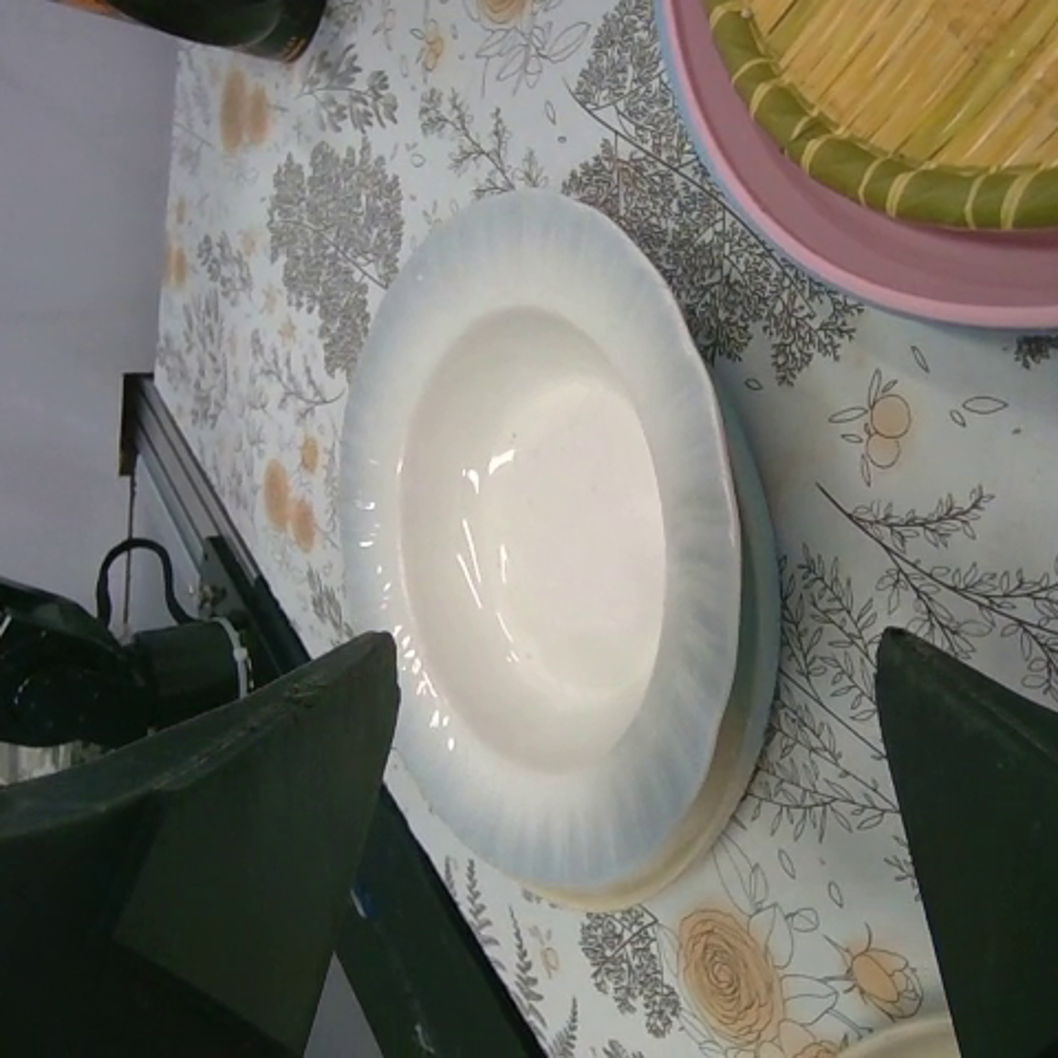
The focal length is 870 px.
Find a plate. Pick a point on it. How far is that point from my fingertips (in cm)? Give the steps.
Where the fingertips would meet: pixel (636, 650), depth ≈ 14.9 cm
Plate: pixel (543, 534), depth ≈ 26.4 cm
Ahead = object depth − fingertip depth = 26.4 − 14.9 = 11.5 cm
Right of the fingertips ≈ -2.9 cm
Down from the fingertips ≈ -2.0 cm
Straight-line distance = √(ahead² + right² + down²) = √(11.5² + (-2.9)² + (-2.0)²) = 12.0 cm
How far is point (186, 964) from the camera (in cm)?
8.1
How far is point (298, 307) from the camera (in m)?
0.435
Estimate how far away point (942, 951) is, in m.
0.117
